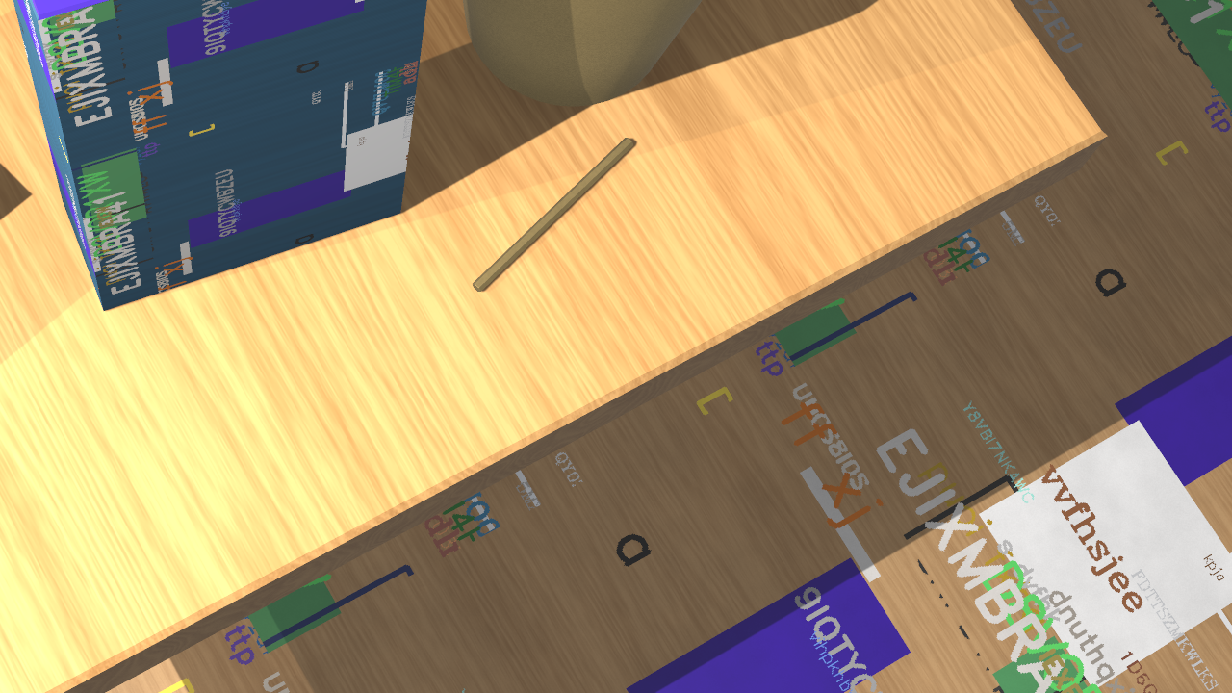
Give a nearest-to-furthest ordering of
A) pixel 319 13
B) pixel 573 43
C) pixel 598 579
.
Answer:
pixel 319 13
pixel 573 43
pixel 598 579

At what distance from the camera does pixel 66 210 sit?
0.603m

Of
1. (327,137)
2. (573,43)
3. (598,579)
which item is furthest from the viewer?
(598,579)

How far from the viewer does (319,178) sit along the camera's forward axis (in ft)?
1.890

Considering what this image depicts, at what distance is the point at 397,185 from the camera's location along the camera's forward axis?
0.603 meters

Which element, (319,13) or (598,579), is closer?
(319,13)

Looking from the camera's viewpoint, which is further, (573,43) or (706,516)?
(706,516)

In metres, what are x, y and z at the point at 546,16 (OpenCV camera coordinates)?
(-0.019, -0.091, 0.577)

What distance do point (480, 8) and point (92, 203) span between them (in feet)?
0.439

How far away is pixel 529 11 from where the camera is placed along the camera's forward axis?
0.578 meters

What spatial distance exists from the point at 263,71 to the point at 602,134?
0.528ft

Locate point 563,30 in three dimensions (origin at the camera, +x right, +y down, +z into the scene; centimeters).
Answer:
(-1.5, -8.8, 58.3)

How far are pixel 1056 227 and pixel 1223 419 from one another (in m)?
0.161

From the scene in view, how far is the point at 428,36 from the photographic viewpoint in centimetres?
64.6

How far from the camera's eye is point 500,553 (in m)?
1.227

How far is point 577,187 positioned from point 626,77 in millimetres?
36

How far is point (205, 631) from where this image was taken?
593 millimetres

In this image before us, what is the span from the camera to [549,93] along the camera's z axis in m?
0.636

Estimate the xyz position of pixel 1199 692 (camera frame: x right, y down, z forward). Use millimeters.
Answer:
(351, 208, 1260)

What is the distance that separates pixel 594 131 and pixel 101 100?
19.5cm

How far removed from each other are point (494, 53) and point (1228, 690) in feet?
2.659

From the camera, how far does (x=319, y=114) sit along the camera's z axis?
0.538 meters
